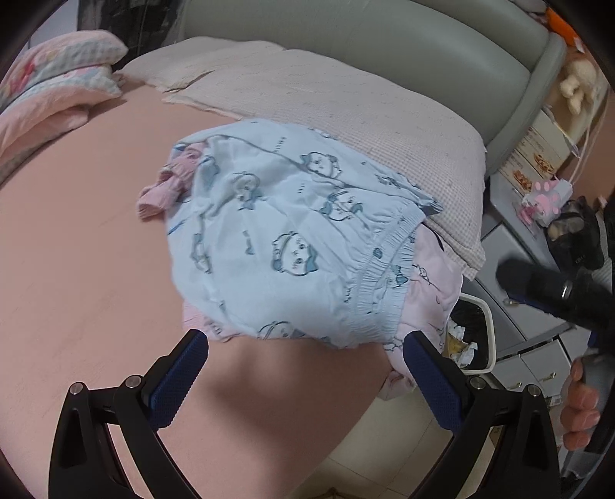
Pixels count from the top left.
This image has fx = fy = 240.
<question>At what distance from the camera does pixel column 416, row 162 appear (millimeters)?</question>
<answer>303 millimeters</answer>
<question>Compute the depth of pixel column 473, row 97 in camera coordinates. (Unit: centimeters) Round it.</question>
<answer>38 centimeters</answer>
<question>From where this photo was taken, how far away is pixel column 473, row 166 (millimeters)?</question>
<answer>336 millimeters</answer>
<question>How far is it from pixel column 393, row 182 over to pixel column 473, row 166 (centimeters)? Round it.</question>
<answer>25 centimeters</answer>
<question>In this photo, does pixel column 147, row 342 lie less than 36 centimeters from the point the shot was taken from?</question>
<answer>Yes</answer>
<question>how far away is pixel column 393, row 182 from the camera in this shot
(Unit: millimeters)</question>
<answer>249 millimeters</answer>
